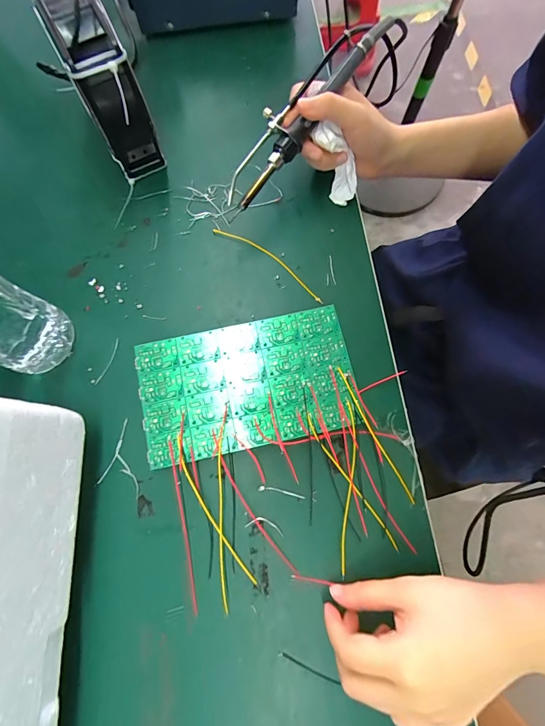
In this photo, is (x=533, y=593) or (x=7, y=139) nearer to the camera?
(x=533, y=593)

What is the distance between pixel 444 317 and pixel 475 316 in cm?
3.8

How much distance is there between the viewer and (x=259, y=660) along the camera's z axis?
274mm

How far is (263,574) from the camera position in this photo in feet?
0.94

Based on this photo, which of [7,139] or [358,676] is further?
[7,139]

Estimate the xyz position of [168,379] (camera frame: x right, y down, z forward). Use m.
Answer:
(-0.087, 0.012, 0.300)

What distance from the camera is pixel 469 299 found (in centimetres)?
40.0

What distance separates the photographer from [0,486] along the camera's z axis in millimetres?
190

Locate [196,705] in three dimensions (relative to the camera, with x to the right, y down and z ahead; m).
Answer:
(-0.054, 0.240, 0.268)

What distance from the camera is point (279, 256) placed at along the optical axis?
33.9cm

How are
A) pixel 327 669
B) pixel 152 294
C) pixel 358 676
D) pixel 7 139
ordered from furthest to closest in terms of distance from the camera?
pixel 7 139, pixel 152 294, pixel 327 669, pixel 358 676

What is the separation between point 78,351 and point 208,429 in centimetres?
14.0

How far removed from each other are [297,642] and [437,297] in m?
0.38

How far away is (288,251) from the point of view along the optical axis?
341mm

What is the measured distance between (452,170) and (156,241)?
0.990 ft

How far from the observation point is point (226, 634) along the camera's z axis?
0.910 feet

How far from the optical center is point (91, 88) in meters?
0.27

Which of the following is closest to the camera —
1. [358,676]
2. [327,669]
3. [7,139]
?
[358,676]

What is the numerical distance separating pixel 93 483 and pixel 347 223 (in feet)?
1.05

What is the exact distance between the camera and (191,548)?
289 millimetres

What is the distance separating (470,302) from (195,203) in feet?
1.02

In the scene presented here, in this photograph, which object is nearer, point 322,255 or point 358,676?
point 358,676

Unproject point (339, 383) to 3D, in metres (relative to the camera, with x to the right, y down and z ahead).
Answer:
(0.055, 0.016, 0.302)
